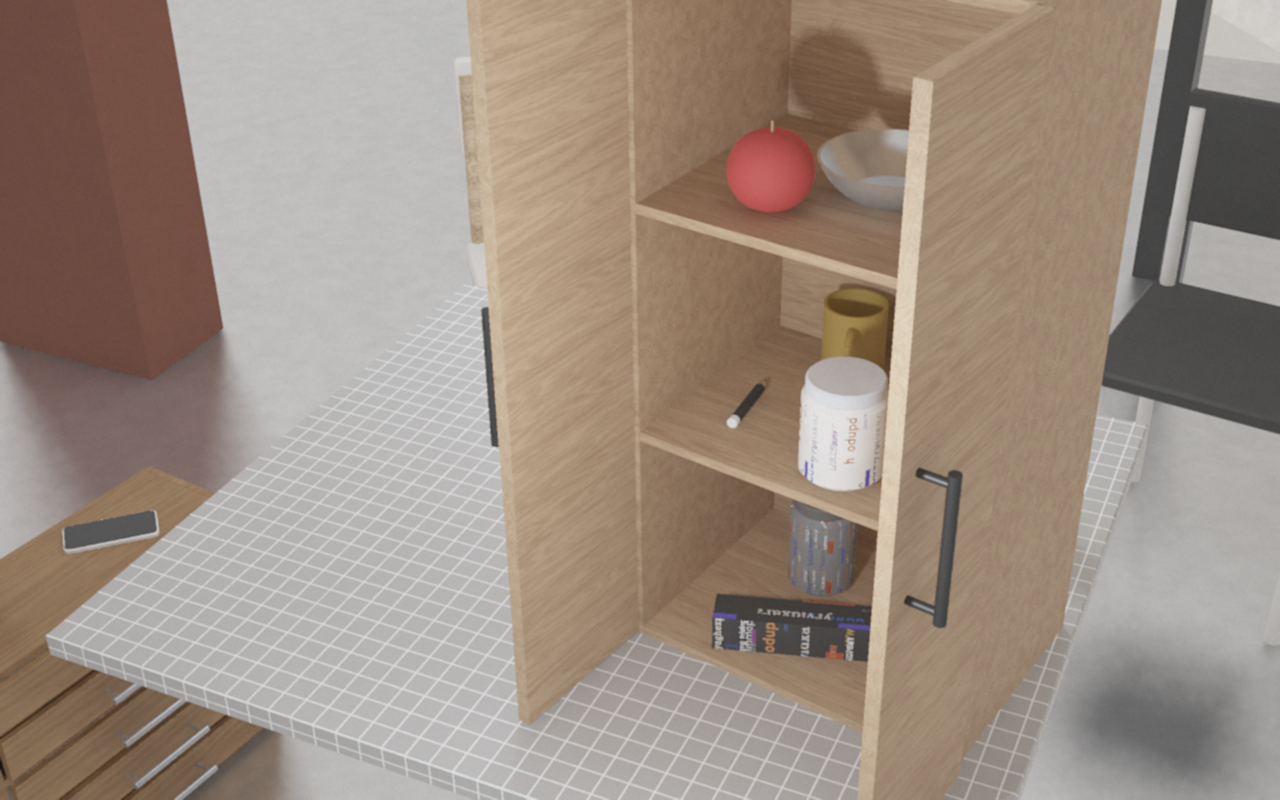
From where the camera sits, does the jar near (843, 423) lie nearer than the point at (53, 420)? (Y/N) Y
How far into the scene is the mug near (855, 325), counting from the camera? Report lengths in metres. 1.60 m
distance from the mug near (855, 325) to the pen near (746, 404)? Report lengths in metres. 0.14 m
